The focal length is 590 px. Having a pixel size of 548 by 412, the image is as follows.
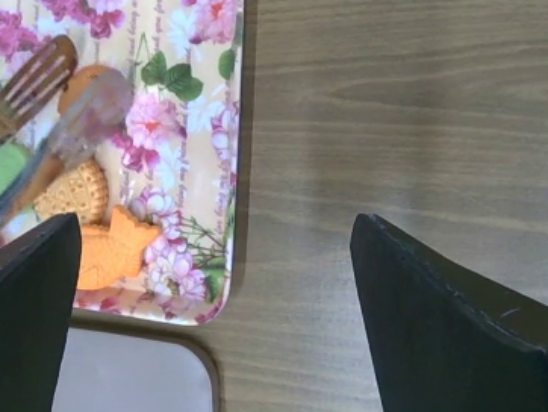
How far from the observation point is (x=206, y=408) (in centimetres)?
32.2

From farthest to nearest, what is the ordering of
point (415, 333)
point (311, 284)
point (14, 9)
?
point (14, 9), point (311, 284), point (415, 333)

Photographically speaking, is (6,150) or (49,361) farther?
(6,150)

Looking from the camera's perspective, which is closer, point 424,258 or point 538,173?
point 424,258

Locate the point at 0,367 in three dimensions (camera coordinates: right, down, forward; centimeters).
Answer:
(-4.8, 2.9, 10.1)

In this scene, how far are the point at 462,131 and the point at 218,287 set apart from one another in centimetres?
14.3

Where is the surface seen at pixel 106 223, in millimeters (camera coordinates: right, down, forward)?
(-94, 10, 327)

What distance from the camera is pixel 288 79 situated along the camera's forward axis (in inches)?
11.74

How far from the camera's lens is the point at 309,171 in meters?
0.298

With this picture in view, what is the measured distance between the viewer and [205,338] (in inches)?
12.67

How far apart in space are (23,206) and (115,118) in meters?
0.081

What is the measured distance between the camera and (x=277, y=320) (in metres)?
0.309

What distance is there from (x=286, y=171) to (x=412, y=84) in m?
0.073

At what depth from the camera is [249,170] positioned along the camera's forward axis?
0.308 metres

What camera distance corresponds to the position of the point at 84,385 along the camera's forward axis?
0.344 m

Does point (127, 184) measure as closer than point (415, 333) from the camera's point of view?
No

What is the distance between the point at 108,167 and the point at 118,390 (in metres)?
0.129

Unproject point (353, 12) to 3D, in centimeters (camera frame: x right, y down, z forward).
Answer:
(3.8, -9.3, 28.6)

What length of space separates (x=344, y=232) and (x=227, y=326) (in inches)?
3.20

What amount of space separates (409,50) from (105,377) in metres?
0.243

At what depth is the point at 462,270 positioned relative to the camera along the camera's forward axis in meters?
0.112

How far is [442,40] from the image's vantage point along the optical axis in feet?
0.905

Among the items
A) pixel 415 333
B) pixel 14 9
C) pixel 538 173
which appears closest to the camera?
pixel 415 333
